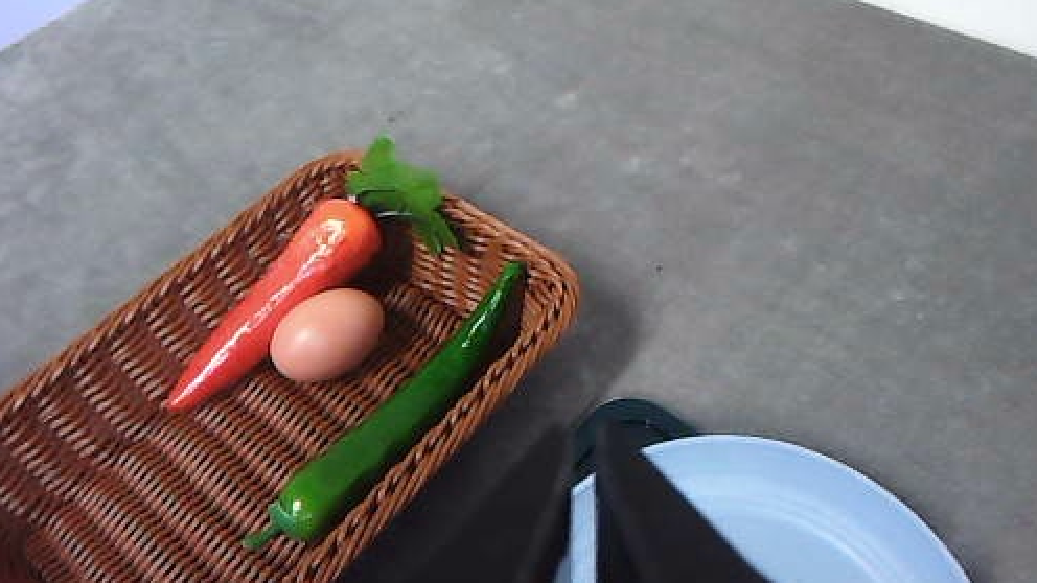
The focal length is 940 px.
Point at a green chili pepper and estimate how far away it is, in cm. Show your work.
Pixel: (333, 479)
Endpoints: (281, 531), (504, 308)
Size in pixels = √((504 − 281)² + (531 − 308)²) = 315 px
Actual size ≈ 14.5 cm
Distance = focal length × actual size / size in pixels = 940 × 14.5 / 315 = 43.3 cm
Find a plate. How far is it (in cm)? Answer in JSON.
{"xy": [816, 525], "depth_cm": 41.9}
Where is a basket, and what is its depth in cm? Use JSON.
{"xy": [72, 561], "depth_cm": 45.2}
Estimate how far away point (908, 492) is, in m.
0.444
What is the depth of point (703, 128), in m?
0.630
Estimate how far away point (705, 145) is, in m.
0.619
